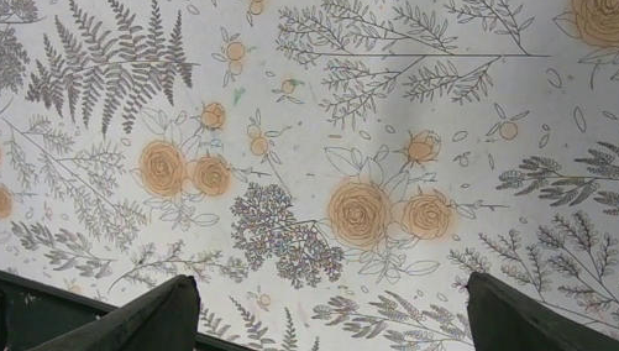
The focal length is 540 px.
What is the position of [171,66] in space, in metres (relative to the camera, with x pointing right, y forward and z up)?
(-0.091, 0.366, 0.072)

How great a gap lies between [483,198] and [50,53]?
328 mm

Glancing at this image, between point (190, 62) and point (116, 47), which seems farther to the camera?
point (116, 47)

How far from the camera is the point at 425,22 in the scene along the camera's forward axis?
0.293 metres

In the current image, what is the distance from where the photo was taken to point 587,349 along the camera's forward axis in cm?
8.5

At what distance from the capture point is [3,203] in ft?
1.484

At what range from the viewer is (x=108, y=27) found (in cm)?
38.5

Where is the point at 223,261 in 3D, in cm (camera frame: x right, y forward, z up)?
(-5.9, 36.5, -5.9)

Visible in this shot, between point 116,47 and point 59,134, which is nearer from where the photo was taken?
point 116,47

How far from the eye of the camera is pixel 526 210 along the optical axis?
0.279 metres

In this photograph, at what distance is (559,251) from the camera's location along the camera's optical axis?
27.4 centimetres

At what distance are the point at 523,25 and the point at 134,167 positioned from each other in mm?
271

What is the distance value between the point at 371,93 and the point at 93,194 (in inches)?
9.05

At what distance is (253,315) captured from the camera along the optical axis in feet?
1.179

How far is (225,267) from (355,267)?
95 millimetres

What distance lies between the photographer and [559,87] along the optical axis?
268 millimetres

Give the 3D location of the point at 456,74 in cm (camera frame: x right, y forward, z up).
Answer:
(7.9, 28.9, 5.4)

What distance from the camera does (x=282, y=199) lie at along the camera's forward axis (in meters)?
0.341

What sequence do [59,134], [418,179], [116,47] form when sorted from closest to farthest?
[418,179], [116,47], [59,134]

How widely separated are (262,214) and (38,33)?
224mm

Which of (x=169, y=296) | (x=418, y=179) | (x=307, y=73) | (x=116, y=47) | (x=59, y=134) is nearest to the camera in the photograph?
(x=169, y=296)

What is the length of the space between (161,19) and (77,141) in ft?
0.383

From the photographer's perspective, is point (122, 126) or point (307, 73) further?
point (122, 126)
